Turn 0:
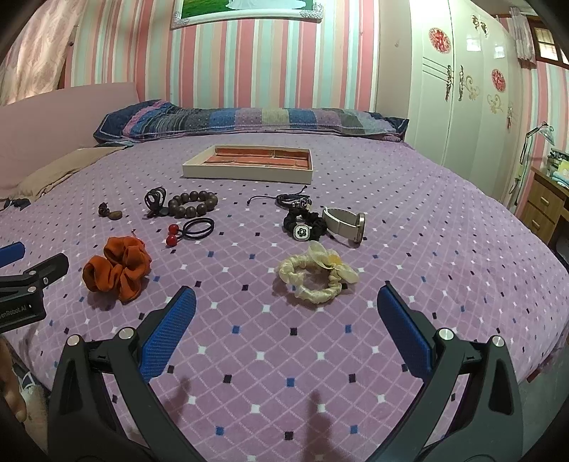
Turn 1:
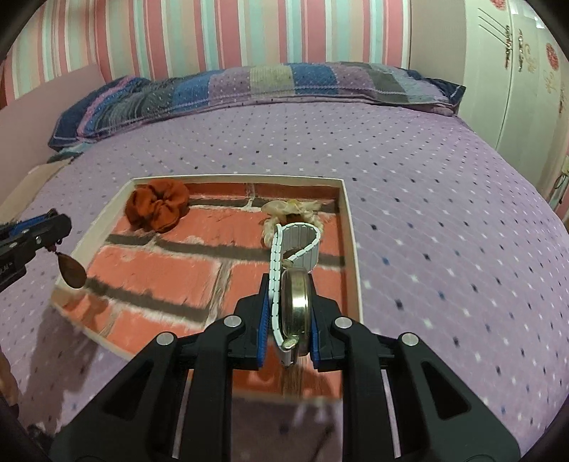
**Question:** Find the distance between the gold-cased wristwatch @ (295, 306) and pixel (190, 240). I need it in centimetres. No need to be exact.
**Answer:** 20 cm.

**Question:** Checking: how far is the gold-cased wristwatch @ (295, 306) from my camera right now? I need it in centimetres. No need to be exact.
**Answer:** 8 cm.

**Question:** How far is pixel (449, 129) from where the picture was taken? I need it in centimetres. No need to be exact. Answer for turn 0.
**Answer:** 119 cm.

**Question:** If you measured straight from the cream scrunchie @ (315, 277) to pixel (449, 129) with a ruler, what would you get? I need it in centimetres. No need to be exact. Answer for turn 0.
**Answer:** 174 cm.

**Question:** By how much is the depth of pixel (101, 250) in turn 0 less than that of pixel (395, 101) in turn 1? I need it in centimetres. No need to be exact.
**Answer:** 46 cm.

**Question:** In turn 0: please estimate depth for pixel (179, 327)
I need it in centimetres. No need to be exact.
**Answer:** 9 cm.

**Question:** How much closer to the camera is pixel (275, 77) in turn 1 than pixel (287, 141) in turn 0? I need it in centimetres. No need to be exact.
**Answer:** 29 cm.

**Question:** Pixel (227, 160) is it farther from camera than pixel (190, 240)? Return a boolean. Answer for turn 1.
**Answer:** True

